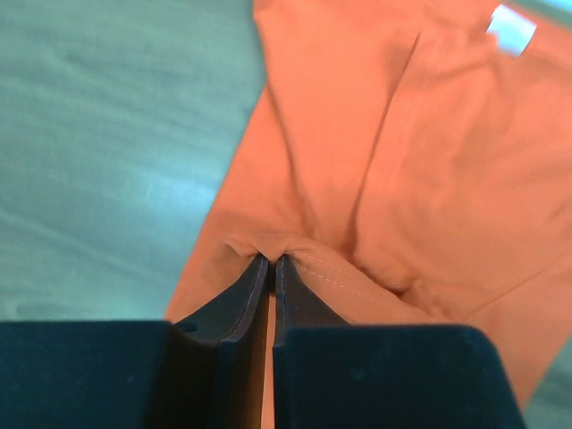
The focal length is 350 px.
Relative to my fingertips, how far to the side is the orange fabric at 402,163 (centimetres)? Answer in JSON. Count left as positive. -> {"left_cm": -8.0}
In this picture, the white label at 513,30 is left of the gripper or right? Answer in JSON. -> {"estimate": "right"}
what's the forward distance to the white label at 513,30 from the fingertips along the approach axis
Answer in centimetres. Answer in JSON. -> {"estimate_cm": 16.1}
